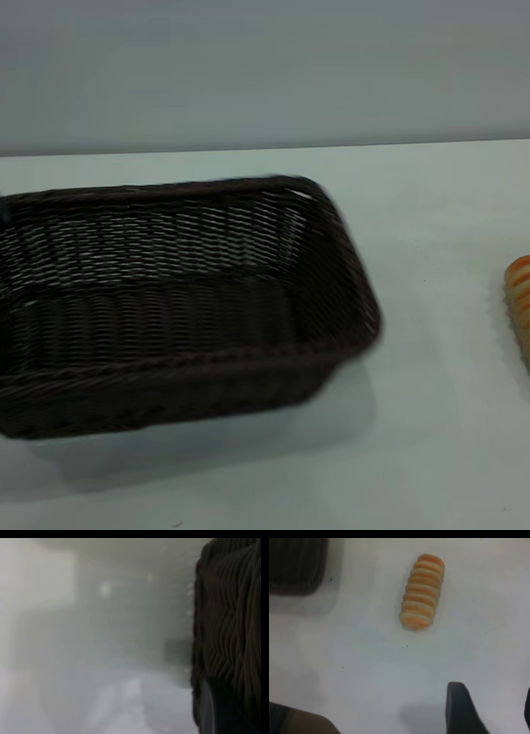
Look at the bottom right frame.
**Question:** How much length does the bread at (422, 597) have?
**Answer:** At full length, the bread at (422, 597) measures close to 14.2 centimetres.

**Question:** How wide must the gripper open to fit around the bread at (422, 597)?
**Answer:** A gripper closing on the bread at (422, 597) needs an opening of about 6.3 centimetres.

